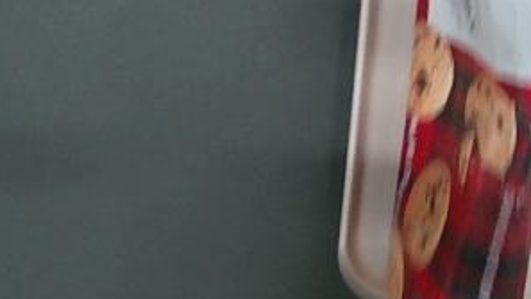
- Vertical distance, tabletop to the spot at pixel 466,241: 4 inches.
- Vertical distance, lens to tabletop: 14 inches.
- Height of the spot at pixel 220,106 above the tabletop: 0 inches.
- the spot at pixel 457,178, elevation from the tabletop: 3 inches.
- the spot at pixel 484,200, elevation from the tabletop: 4 inches.
